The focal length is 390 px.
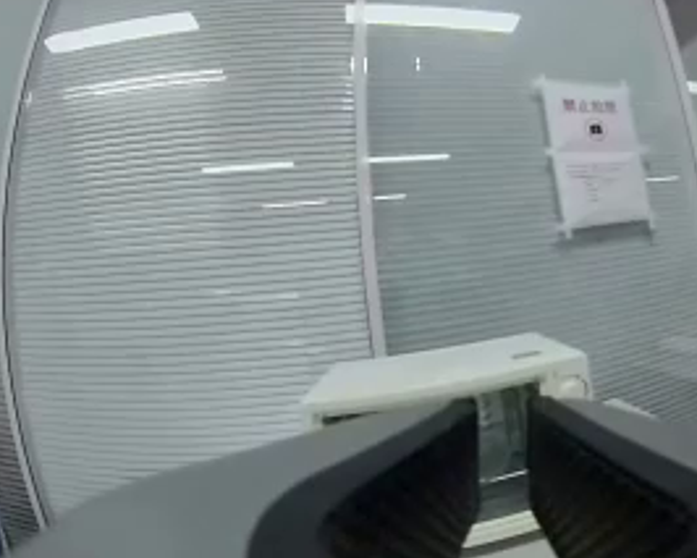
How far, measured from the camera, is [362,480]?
0.249 ft

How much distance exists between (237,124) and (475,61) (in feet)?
2.227

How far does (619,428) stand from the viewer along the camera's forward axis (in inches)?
2.92

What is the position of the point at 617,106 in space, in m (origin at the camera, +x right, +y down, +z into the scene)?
(0.786, -0.525, 0.922)

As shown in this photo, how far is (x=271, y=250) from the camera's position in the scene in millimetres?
1016

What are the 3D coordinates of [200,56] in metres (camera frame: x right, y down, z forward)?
(-0.453, -0.591, 1.052)

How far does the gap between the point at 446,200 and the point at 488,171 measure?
0.142 meters

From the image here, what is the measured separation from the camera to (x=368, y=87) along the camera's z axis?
3.287 feet

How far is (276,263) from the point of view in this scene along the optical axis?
101.3 centimetres

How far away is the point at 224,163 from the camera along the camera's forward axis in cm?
103.2

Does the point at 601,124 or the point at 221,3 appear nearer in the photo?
the point at 601,124

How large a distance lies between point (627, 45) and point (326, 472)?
1470 mm

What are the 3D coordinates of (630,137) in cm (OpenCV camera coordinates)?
(82.1, -42.0, 91.7)

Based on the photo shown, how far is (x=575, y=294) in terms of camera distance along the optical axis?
37.18 inches

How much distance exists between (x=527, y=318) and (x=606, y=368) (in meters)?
0.283

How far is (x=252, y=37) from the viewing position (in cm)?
103.9

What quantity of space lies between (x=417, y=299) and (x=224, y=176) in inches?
22.73

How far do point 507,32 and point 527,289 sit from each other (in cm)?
78.2

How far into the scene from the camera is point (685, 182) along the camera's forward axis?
90.5cm
